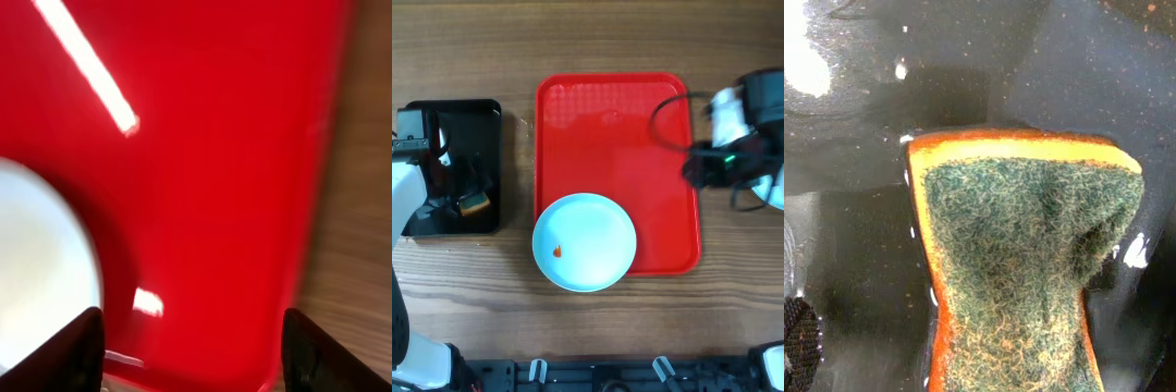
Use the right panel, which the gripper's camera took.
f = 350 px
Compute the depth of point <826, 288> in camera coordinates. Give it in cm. 10.5
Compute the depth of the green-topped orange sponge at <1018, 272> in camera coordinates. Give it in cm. 8.2
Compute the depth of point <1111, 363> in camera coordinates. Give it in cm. 12.2
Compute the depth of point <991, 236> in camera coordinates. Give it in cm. 8.1
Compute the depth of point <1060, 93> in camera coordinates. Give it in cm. 10.2
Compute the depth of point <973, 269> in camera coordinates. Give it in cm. 8.2
